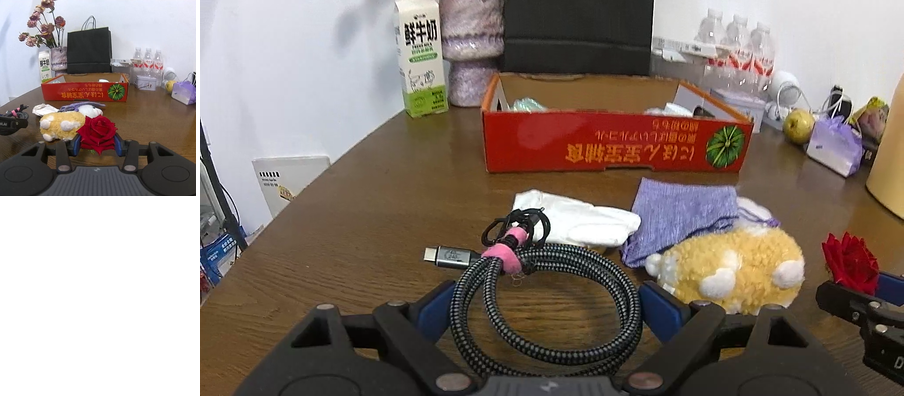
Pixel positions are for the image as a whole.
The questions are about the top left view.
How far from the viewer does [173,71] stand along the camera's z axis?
520mm

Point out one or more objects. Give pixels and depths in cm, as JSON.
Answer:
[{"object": "red fabric rose", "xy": [97, 128], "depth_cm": 12.6}]

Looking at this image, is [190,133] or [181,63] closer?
[190,133]

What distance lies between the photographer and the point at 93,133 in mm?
124

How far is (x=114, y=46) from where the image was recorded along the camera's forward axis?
0.634m

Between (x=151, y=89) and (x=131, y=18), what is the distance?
457 mm

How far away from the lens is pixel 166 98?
1.394 feet

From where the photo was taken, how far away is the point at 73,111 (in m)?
0.202

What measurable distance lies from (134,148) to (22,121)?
194mm

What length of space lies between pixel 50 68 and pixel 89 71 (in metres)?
0.259

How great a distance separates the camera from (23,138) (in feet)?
0.673

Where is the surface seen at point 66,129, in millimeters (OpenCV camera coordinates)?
(-50, 51, 170)

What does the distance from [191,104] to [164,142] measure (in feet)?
1.031

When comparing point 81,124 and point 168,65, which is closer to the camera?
point 81,124

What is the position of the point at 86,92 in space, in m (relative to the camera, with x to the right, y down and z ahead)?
(-0.040, -0.020, 0.389)

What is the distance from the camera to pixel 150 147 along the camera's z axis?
76mm

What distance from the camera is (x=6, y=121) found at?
4.99 inches

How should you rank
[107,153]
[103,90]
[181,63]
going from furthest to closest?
[181,63] > [103,90] > [107,153]
